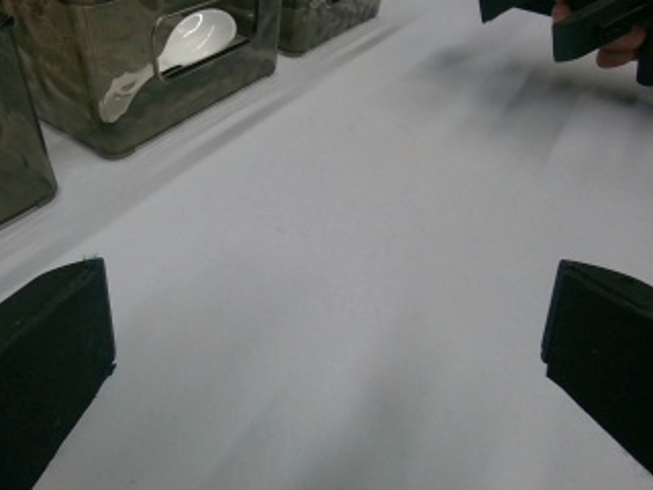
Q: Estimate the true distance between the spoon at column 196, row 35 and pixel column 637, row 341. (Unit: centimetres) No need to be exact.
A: About 28 cm.
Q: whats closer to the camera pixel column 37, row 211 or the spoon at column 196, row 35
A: Pixel column 37, row 211.
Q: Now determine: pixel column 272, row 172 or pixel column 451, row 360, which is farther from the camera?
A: Pixel column 272, row 172.
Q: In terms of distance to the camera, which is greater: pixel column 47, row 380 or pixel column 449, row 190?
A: Pixel column 449, row 190.
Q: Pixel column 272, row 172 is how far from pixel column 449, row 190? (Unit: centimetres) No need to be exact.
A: About 10 cm.
